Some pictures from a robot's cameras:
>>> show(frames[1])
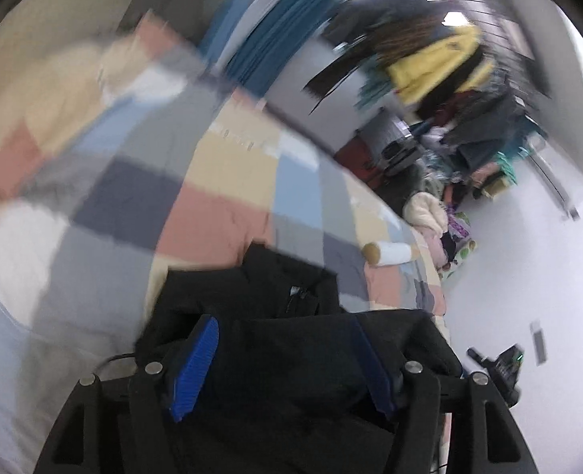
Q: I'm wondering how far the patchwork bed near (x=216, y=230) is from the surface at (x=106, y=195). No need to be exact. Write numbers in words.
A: twenty-three centimetres
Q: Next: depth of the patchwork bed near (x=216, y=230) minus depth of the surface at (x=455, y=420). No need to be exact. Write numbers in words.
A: forty-two centimetres
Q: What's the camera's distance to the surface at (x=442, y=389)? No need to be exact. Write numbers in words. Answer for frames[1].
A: six centimetres
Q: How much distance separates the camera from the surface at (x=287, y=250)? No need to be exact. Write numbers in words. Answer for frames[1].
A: fifty-six centimetres
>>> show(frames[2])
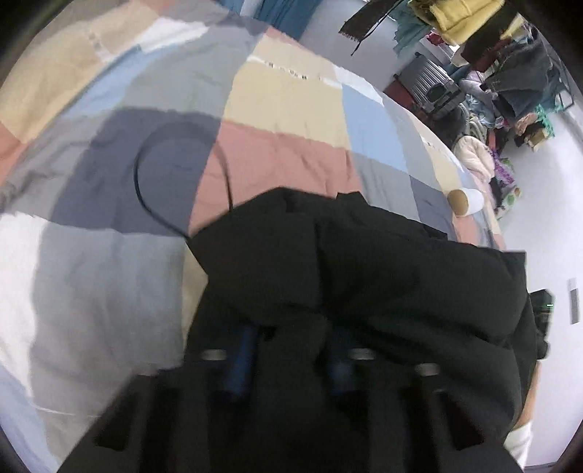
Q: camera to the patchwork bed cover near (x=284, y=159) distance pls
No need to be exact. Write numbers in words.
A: twenty-eight centimetres
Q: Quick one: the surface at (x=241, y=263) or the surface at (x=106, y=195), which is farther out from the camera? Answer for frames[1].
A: the surface at (x=241, y=263)
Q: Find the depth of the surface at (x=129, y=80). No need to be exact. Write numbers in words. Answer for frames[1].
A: forty-six centimetres
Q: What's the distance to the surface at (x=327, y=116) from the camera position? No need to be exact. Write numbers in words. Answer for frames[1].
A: two hundred twenty centimetres
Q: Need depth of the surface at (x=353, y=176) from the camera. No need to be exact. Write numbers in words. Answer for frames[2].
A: thirty-three centimetres
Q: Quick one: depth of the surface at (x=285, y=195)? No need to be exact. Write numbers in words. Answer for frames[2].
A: twenty-five centimetres
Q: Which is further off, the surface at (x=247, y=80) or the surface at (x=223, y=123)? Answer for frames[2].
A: the surface at (x=247, y=80)
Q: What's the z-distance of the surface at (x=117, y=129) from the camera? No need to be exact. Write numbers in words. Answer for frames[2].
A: nineteen centimetres
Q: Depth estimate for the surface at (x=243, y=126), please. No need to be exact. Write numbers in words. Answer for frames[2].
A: twenty-seven centimetres
